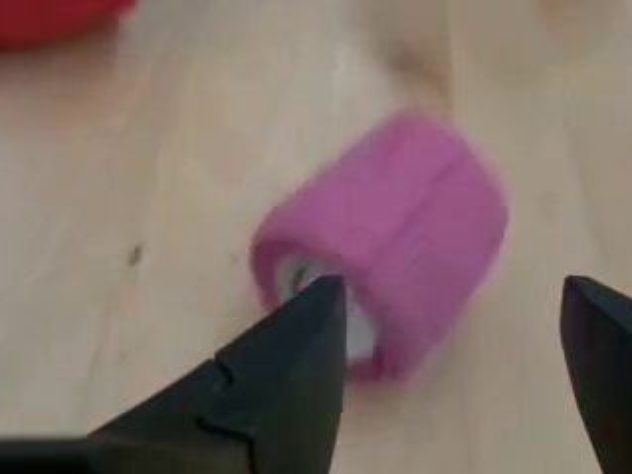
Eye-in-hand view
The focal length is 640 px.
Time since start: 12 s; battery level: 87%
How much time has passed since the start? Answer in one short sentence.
12 s have passed since the start.
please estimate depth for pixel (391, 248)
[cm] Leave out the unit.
13.1
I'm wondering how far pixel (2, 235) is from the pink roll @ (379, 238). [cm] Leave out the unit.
9.7
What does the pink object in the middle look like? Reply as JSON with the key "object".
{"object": "roll of pink wrap or tape"}
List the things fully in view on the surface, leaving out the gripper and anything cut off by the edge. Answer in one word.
Roll
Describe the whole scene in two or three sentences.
A pink roll with a whitish core lies on a pale wooden surface, with dark gripper fingers reaching in from the lower edge and the right side. Part of a red object shows in the top left corner, and the picture is slightly blurry.
